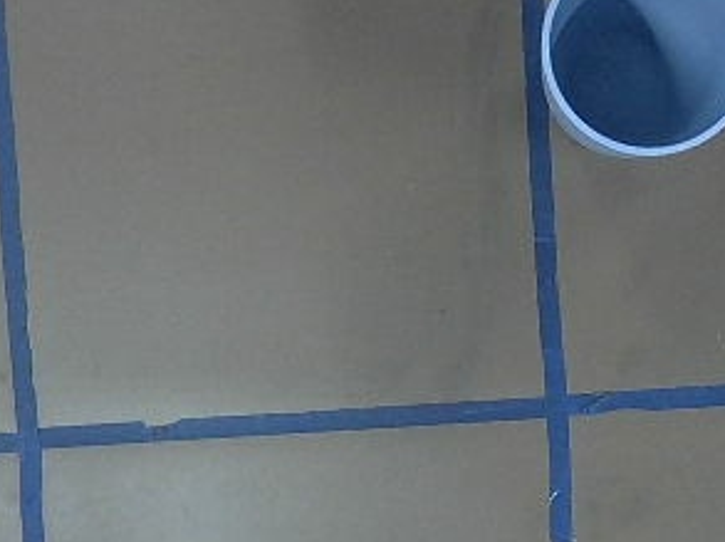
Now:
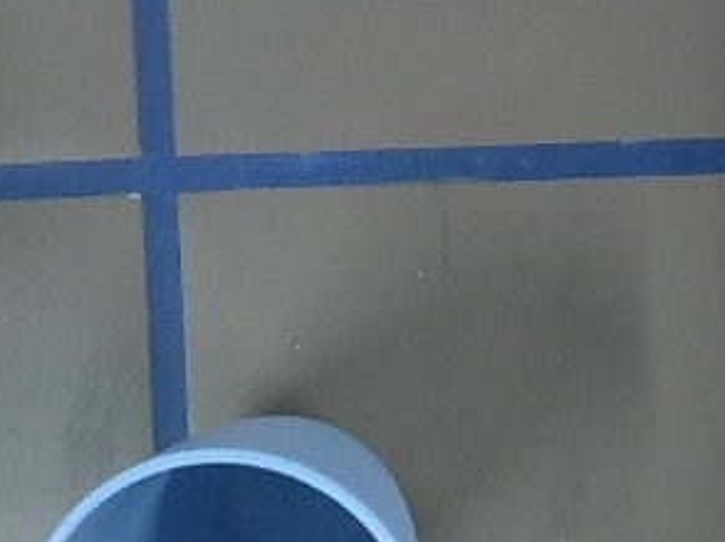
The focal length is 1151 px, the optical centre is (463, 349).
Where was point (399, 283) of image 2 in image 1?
out of view
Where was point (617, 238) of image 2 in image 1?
out of view
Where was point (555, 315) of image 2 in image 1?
out of view
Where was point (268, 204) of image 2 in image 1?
out of view
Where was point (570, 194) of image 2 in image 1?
out of view
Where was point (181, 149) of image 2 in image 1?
out of view
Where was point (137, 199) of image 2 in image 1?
out of view
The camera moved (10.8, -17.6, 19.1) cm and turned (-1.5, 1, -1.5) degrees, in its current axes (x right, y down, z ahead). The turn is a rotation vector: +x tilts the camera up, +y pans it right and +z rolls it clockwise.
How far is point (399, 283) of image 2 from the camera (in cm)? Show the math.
In image 1: out of view, so can't triangulate
Depth ≈ 31.8 cm
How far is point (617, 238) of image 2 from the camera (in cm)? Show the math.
In image 1: out of view, so can't triangulate
Depth ≈ 31.8 cm
